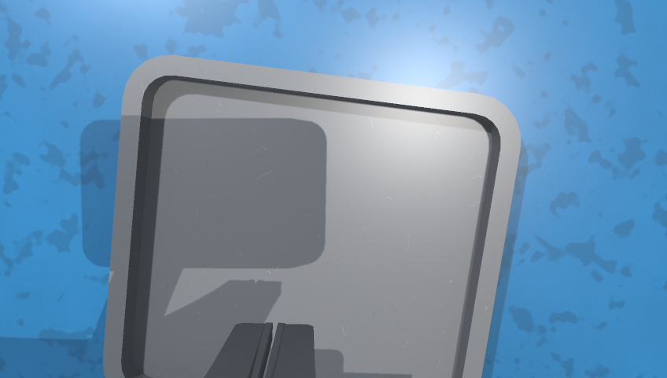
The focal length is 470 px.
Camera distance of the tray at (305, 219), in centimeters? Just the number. 16.9
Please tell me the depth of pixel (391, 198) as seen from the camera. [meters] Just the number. 0.167
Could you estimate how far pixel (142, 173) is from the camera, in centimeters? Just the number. 16.4
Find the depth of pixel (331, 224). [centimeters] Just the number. 16.9
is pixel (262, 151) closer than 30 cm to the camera Yes.
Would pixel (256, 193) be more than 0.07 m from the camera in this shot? Yes.
